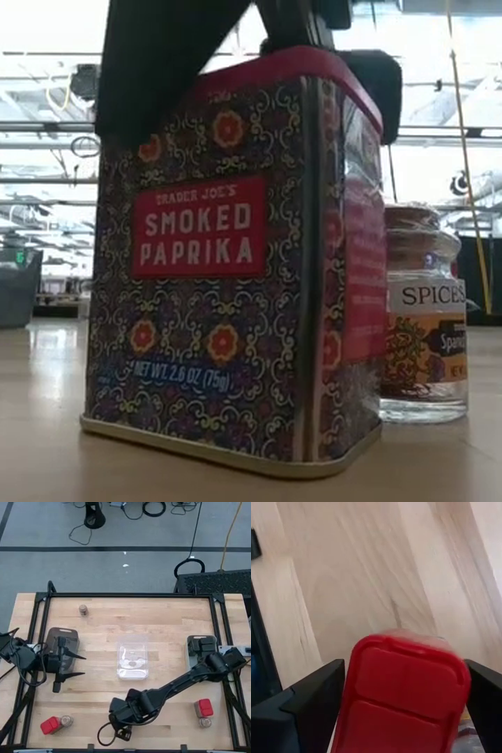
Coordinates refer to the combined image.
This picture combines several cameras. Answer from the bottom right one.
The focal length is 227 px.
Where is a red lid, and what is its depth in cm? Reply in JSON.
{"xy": [400, 694], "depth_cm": 8.8}
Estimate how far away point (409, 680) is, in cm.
8.7
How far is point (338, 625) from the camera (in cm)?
18.0
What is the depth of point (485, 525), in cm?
15.1
